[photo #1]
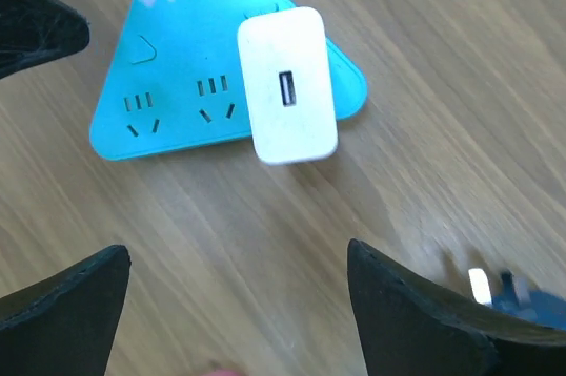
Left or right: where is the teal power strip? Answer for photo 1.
left

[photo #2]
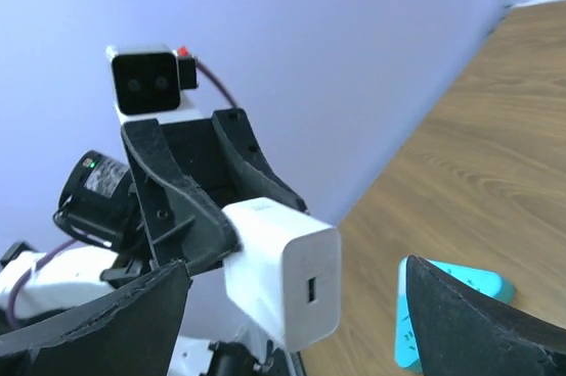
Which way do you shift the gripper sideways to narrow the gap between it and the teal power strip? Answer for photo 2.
right

